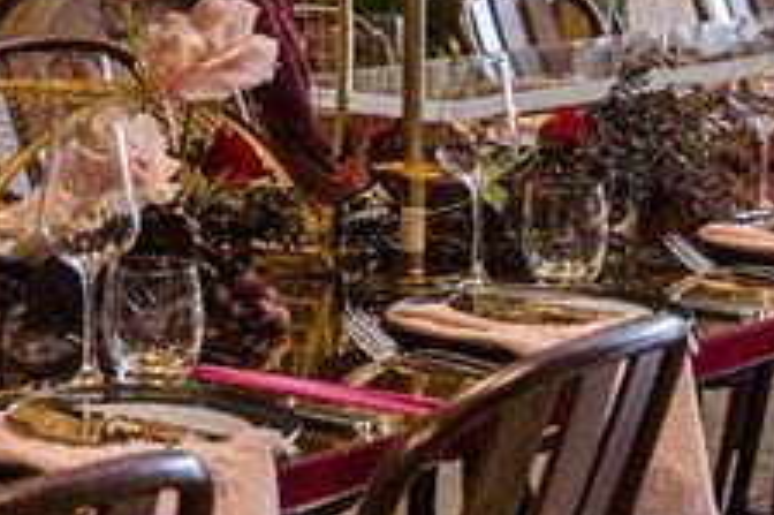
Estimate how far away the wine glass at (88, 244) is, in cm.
253.5
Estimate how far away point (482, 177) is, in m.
3.090
